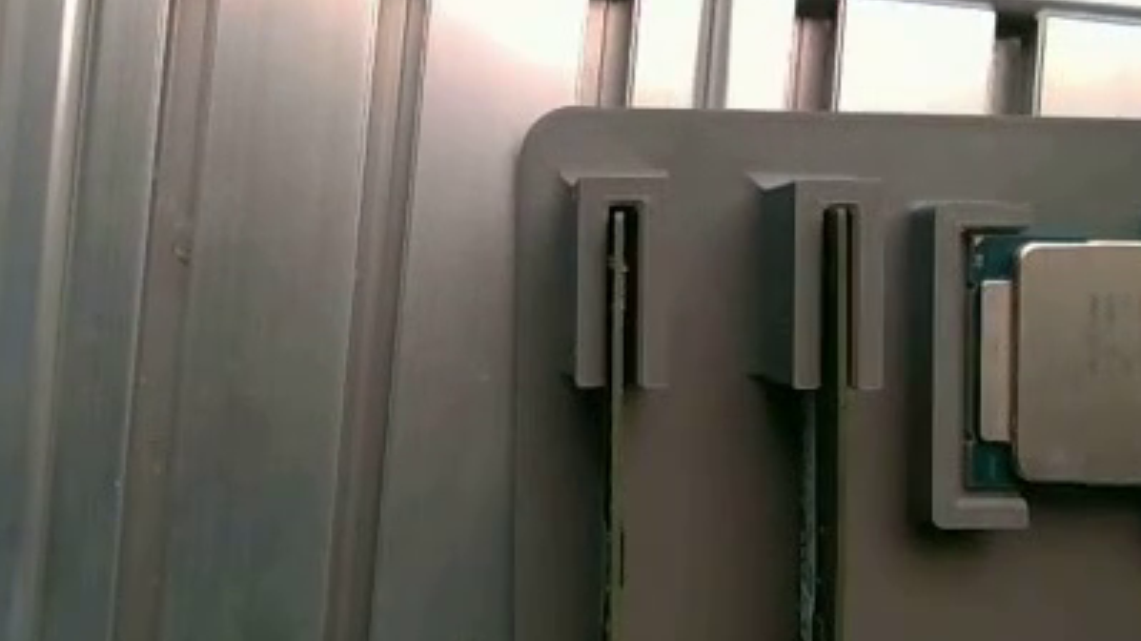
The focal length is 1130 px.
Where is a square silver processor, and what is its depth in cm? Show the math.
Position in the image: (1119, 319)
Edge pixels: (1119, 244), (1119, 485)
Apparent size = 485 − 244 = 241 px
True size ≈ 4.2 cm
Depth = focal length × true size / apparent size = 1130 × 4.2 / 241 = 19.7 cm
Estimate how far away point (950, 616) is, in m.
0.21
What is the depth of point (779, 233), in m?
0.20
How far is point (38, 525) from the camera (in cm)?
21.3
